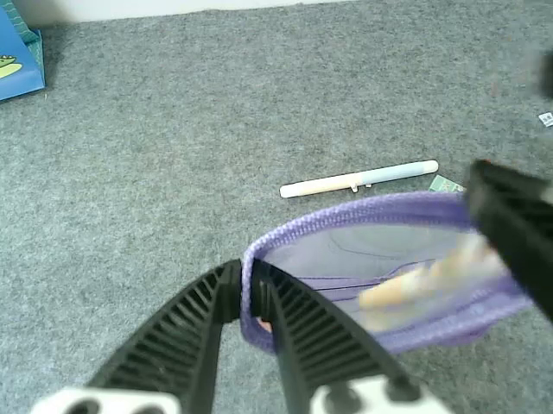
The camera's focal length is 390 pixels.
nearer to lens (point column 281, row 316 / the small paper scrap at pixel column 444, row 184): point column 281, row 316
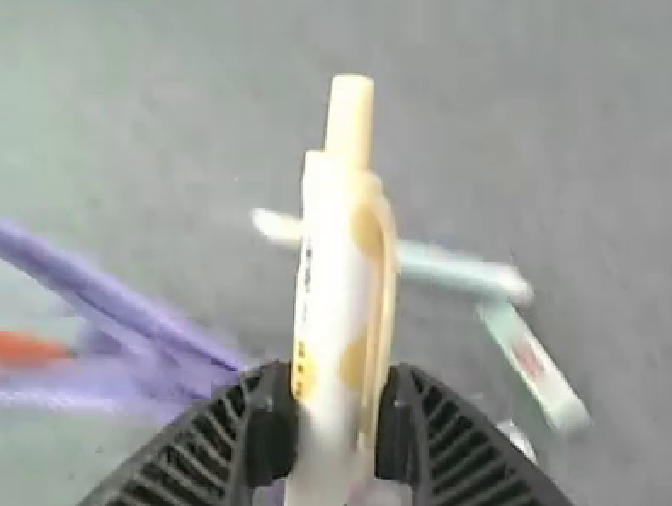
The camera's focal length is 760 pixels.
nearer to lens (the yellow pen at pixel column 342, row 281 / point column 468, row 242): the yellow pen at pixel column 342, row 281
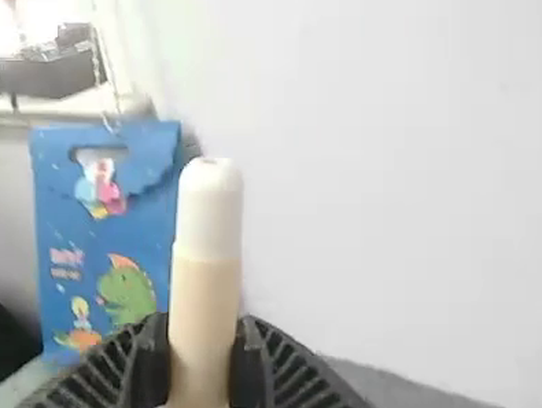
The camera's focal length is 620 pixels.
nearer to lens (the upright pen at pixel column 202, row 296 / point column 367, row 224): the upright pen at pixel column 202, row 296
